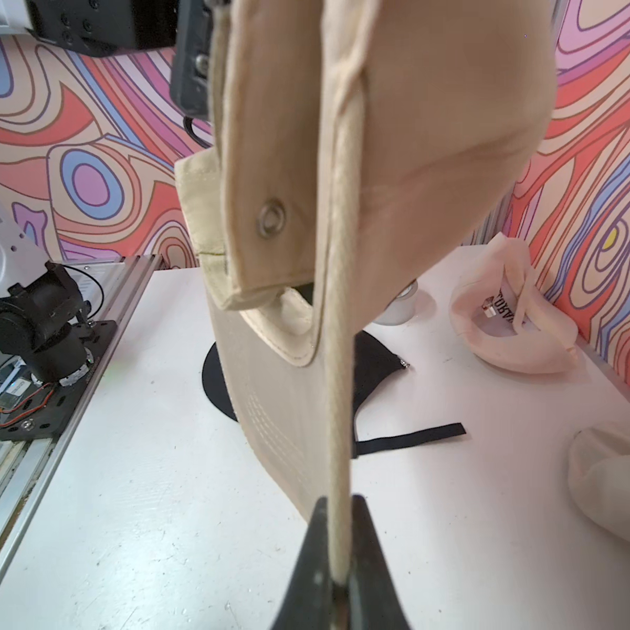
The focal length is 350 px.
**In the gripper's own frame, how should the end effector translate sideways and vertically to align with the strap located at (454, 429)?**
It's 12.7 cm right and 21.4 cm down in the gripper's frame.

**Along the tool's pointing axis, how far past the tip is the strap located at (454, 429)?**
I'd say 25.7 cm.

